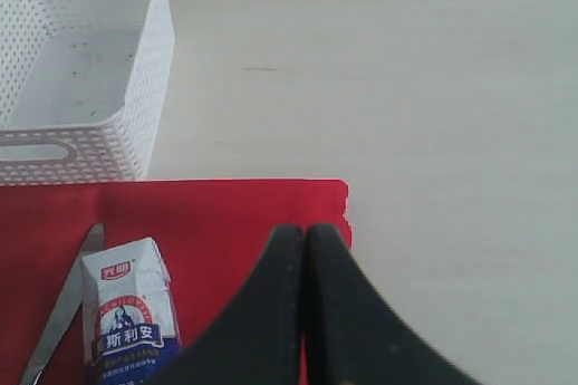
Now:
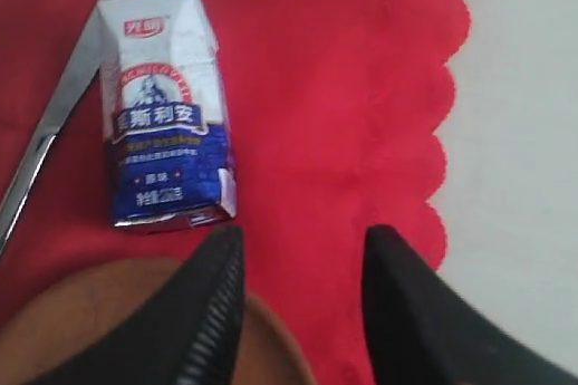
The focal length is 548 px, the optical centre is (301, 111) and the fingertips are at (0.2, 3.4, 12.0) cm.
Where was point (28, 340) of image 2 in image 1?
out of view
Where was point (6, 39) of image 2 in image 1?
[3, 298]
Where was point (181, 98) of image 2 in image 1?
[143, 321]
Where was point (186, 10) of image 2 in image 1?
[147, 253]
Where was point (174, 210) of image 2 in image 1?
out of view
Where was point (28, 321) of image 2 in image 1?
out of view
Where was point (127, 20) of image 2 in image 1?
[104, 267]
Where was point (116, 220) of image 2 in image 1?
out of view
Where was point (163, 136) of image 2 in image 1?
[131, 352]
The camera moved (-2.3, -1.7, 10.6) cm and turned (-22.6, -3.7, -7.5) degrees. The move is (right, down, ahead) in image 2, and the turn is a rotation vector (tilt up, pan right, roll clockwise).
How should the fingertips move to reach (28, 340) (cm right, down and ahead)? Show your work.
Same point in image 1: out of view, so can't triangulate
Estimated depth ≈ 22.7 cm
Right of the camera = (x - centre x) · depth / focal length = (28 - 301) · 22.7 / 548 = -11.3 cm
Down from the camera = (y - centre y) · depth / focal length = (340 - 111) · 22.7 / 548 = 9.5 cm
From the fingertips = (right, down, depth) - fingertips = (-11.3, 9.5, 22.7) - (0.2, 3.4, 12.0) = (-11.5, 6.1, 10.7) cm
Between the fingers? no
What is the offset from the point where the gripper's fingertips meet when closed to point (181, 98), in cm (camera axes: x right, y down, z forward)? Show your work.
Same point in image 1: (143, 321)
Lens distortion: small, but the shift is too small to rely on once the turn is undone
Estimated depth ≈ 22.7 cm
Right of the camera = (x - centre x) · depth / focal length = (181 - 301) · 22.7 / 548 = -5.0 cm
Down from the camera = (y - centre y) · depth / focal length = (98 - 111) · 22.7 / 548 = -0.5 cm
From the fingertips = (right, down, depth) - fingertips = (-5.0, -0.5, 22.7) - (0.2, 3.4, 12.0) = (-5.2, -3.9, 10.7) cm
Between the fingers? no
